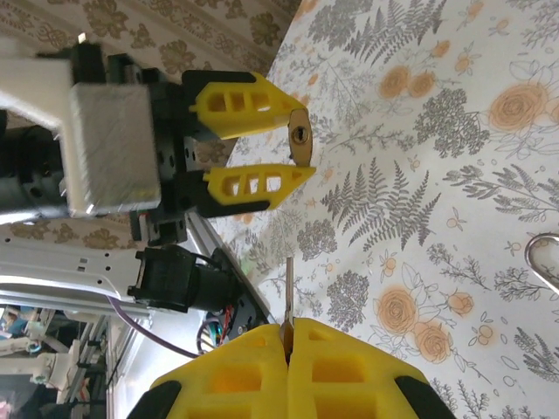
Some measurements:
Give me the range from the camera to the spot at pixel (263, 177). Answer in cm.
18.3cm

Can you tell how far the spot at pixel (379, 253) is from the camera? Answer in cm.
33.6cm

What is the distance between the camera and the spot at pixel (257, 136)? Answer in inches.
25.1in

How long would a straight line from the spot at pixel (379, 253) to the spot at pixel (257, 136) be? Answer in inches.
14.9in

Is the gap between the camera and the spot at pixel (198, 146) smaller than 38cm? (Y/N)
N

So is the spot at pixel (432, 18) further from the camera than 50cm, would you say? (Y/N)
N

